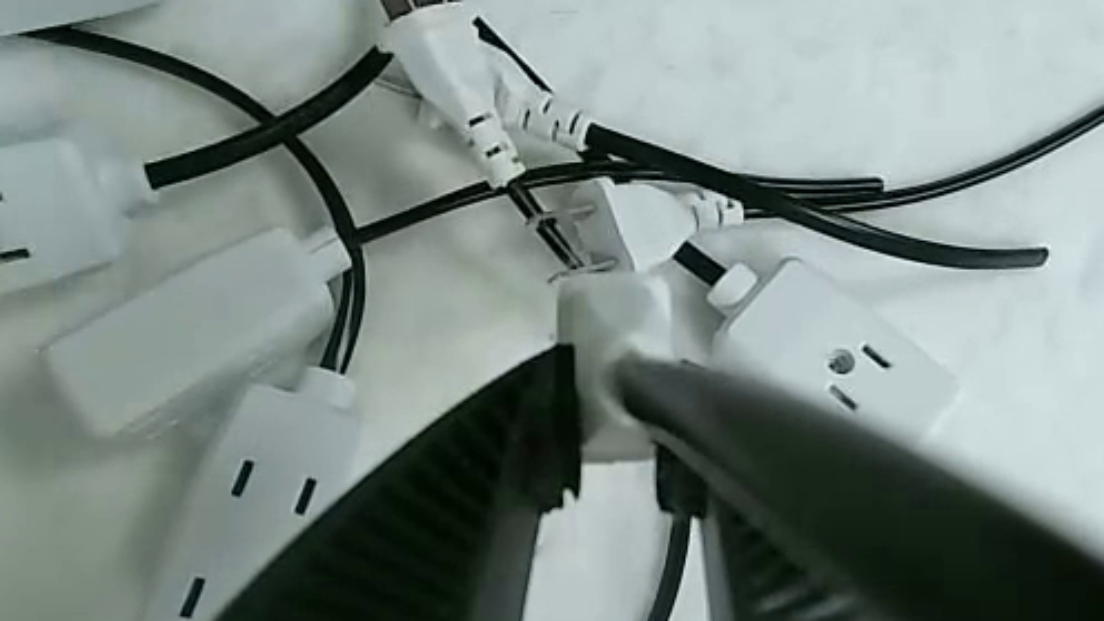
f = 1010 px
How far does the camera sit from the white plug at 152,361, in meters? Return JSON.
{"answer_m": 0.186}
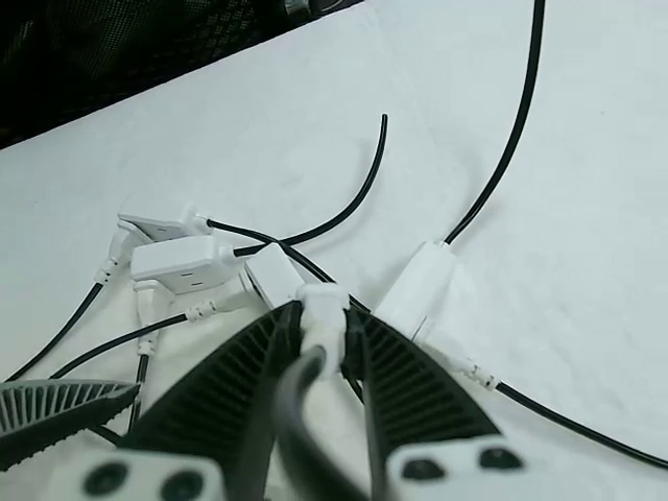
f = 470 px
How far does the camera sit from the white plug at 191,263, in meters? Return JSON.
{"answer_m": 0.244}
